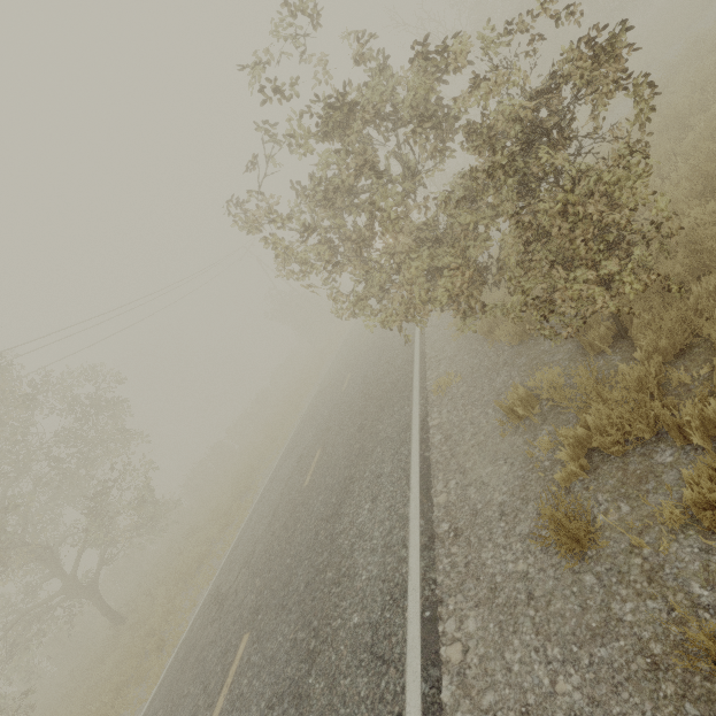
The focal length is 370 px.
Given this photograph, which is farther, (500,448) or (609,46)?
(500,448)

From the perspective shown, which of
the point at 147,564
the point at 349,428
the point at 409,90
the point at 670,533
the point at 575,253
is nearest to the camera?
the point at 670,533

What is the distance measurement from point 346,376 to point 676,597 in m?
13.0

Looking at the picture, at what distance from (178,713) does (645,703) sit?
7045 millimetres

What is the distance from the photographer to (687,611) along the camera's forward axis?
2.33 metres

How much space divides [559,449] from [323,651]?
379 centimetres

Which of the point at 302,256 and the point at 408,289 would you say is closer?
the point at 408,289

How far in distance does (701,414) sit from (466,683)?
3.09 metres

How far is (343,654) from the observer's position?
14.1ft

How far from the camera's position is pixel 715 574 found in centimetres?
253

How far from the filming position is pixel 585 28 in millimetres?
23258

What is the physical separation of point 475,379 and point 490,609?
426 cm

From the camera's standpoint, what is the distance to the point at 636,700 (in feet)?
7.82

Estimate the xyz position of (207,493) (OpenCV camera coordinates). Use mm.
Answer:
(-8891, 8010, 21798)

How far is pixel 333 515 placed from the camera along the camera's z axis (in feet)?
22.9

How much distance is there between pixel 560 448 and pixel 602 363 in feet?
4.60

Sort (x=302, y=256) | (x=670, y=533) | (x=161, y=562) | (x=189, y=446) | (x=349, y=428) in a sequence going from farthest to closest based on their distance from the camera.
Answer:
(x=189, y=446) → (x=161, y=562) → (x=349, y=428) → (x=302, y=256) → (x=670, y=533)

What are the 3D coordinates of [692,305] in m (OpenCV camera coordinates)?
(3.92, -0.62, 4.29)

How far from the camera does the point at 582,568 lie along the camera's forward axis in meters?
3.21

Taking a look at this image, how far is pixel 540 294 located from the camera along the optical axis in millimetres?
7368

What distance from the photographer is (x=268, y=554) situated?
7962mm

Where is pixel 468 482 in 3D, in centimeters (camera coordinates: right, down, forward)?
(155, 174, 516)

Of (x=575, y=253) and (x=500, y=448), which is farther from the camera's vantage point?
(x=500, y=448)
